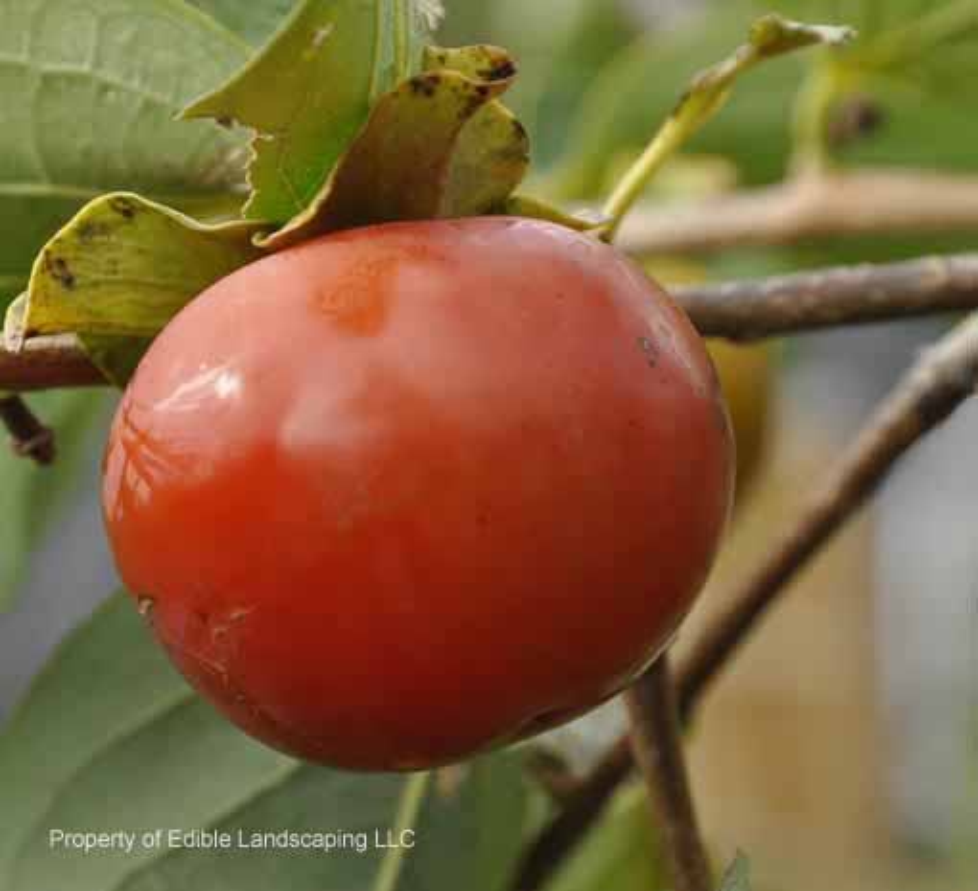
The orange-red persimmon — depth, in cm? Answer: Roughly 28.3 cm.
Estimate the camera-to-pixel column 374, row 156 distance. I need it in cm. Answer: Roughly 30.6 cm.
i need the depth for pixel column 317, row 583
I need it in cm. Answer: Roughly 28.4 cm.
